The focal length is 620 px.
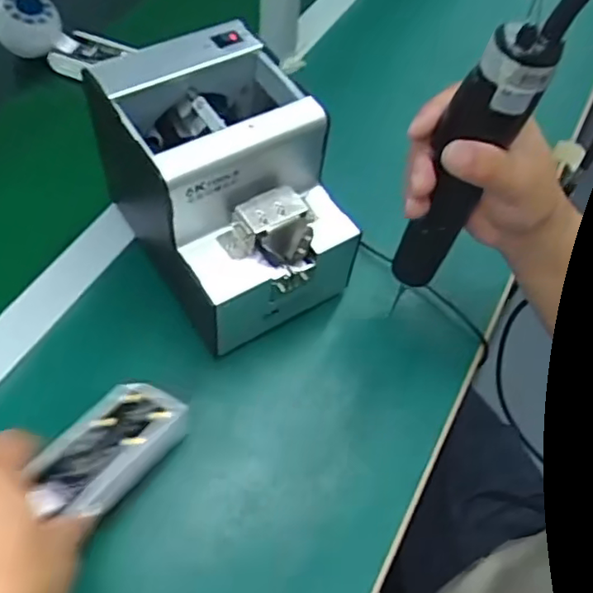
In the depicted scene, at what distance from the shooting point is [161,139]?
469 mm

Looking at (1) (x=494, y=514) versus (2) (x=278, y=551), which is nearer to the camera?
(2) (x=278, y=551)

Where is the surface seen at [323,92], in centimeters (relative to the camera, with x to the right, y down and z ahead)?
(3.0, -22.9, 69.6)

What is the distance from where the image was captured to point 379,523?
425 mm

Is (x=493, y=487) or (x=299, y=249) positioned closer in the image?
(x=299, y=249)

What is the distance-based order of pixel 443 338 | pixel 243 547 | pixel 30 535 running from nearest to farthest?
pixel 30 535, pixel 243 547, pixel 443 338

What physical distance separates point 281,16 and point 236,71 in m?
0.604

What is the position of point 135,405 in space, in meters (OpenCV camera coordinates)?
(-0.108, 0.073, 0.414)

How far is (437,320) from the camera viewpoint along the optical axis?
51.5 cm

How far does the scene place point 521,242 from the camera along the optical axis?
404 millimetres

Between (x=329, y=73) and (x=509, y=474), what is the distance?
47.1cm

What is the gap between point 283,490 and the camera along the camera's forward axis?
42.9 cm

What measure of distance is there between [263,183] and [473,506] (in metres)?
0.376

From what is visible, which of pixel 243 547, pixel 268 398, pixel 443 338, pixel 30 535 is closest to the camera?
pixel 30 535

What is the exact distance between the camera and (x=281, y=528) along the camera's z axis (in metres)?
0.418

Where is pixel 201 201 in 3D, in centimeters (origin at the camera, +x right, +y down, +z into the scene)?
(-6.2, -6.2, 40.5)

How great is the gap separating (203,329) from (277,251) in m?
0.091

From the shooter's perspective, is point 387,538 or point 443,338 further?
point 443,338

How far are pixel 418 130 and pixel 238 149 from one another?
11.4 centimetres

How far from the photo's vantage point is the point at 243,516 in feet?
1.364

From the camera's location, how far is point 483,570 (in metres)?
0.485

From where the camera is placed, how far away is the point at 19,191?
2.049 feet

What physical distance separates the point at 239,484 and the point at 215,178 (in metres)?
0.207
